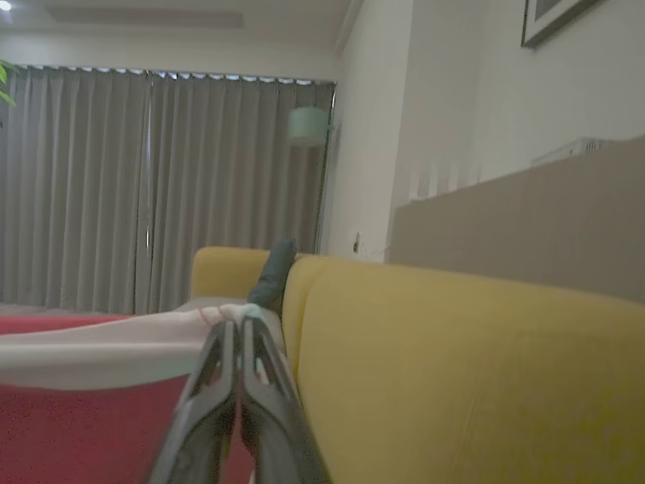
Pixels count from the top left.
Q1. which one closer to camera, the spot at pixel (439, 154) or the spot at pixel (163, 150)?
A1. The spot at pixel (439, 154).

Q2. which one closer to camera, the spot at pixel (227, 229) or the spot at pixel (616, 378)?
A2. The spot at pixel (616, 378).

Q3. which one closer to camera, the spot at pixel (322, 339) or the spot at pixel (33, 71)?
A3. The spot at pixel (322, 339).

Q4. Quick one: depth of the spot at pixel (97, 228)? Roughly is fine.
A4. 340 centimeters.

